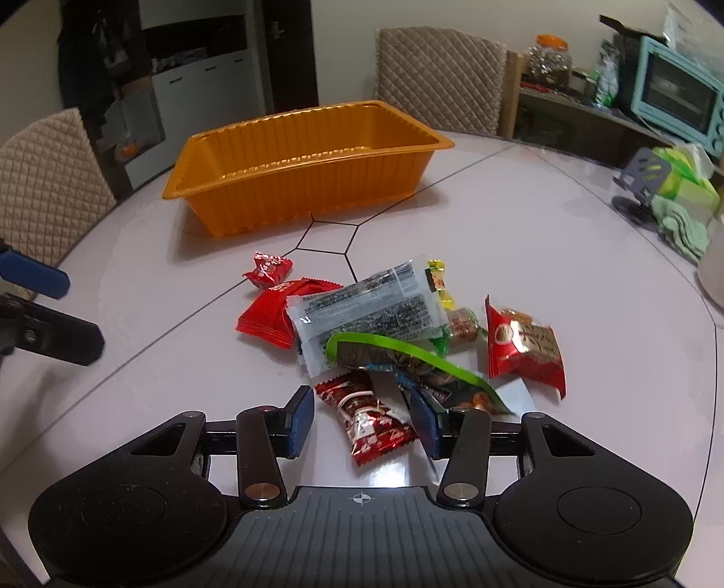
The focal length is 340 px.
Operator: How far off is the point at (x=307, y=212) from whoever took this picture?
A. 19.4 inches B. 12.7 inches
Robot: B
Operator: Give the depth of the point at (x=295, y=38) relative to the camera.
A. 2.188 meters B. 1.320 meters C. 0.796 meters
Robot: A
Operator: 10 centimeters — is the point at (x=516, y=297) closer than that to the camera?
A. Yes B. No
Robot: B
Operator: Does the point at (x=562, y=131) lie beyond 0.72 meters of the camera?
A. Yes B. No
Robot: A
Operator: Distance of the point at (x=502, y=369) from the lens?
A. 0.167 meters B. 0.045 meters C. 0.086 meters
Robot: A
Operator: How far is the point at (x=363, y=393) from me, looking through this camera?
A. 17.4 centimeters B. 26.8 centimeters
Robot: A
